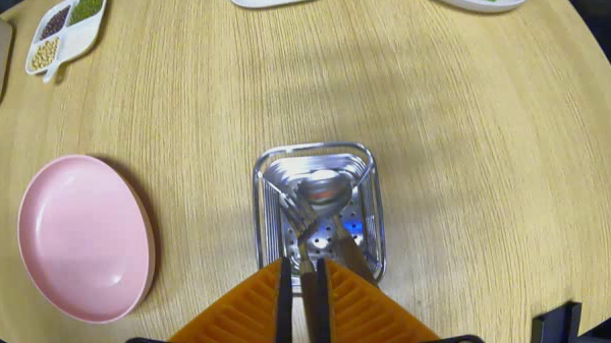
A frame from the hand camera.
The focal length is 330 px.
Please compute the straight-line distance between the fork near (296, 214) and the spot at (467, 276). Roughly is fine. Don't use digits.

Seven inches

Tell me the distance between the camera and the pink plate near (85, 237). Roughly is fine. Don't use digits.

Twelve inches

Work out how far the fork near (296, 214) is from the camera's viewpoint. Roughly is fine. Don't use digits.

Eleven inches

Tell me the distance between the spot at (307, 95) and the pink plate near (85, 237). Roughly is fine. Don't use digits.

Twelve inches

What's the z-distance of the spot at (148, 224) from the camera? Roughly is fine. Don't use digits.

Eleven inches

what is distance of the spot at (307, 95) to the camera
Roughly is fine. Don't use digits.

Twelve inches

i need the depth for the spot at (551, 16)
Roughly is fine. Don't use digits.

Twelve inches

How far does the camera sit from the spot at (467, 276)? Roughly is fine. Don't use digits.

Ten inches

